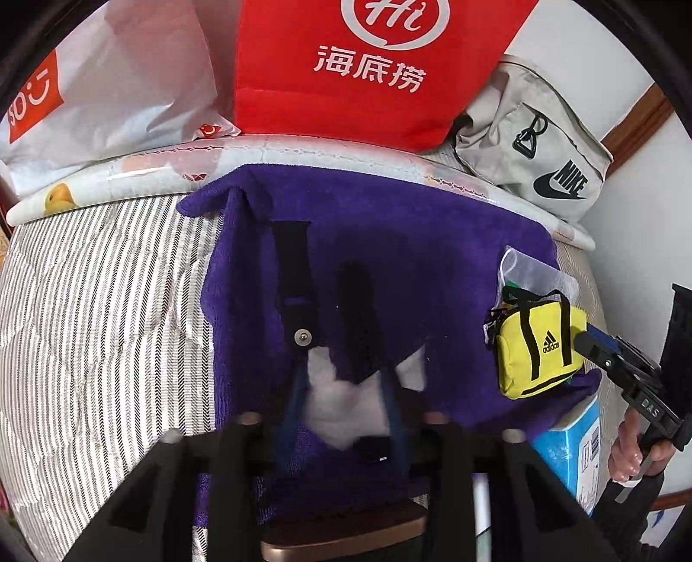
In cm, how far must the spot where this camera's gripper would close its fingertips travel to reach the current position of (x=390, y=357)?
5.1

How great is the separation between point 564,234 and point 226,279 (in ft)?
1.467

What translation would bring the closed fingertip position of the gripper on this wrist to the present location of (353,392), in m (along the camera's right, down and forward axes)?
(0.006, 0.015, 0.007)

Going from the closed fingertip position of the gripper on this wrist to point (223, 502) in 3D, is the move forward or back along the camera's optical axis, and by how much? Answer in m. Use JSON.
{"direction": "back", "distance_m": 0.089}

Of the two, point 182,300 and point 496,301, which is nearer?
point 182,300

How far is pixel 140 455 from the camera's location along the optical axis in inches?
4.20

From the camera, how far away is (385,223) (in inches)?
7.90

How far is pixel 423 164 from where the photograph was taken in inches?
8.30

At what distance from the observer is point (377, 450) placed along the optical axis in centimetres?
14.2

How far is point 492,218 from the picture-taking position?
22.3 cm

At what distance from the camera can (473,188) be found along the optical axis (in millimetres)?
221

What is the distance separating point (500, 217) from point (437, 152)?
5.17 inches

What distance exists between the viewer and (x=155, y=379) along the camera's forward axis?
128mm

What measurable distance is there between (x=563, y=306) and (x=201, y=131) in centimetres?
36.8

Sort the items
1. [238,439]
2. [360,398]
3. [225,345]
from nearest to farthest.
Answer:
1. [238,439]
2. [225,345]
3. [360,398]

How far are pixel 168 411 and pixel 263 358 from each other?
7.2cm

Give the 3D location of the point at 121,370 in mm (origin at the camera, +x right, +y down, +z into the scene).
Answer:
(-141, 44, 121)

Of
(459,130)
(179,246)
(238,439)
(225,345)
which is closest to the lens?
(238,439)

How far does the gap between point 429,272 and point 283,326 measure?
0.402 ft

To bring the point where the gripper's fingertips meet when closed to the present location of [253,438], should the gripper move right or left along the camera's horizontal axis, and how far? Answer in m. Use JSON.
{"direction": "left", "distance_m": 0.026}

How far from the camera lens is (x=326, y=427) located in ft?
0.454

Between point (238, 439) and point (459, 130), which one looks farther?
point (459, 130)

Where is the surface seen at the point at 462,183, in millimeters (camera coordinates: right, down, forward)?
(113, -111, 217)

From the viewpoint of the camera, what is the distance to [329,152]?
0.177 meters

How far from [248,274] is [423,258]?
136mm

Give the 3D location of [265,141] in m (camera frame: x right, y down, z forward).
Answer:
(-0.058, -0.120, 0.169)

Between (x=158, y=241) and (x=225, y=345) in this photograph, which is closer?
(x=225, y=345)
